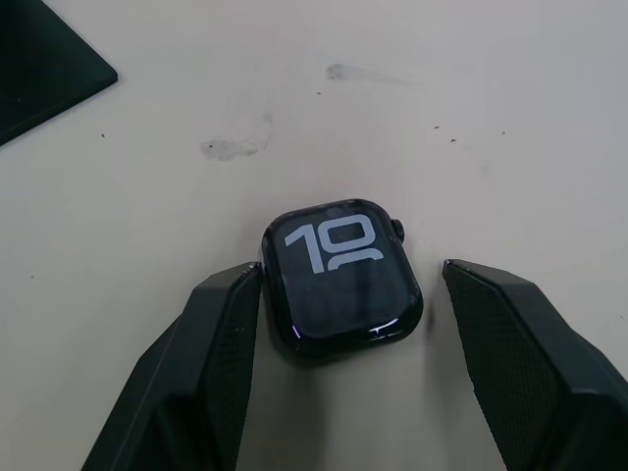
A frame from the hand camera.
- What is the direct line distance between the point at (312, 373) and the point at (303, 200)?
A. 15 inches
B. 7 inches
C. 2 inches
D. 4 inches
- C
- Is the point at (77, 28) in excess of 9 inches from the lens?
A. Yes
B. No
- B
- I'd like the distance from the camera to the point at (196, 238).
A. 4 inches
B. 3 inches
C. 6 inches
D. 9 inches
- A
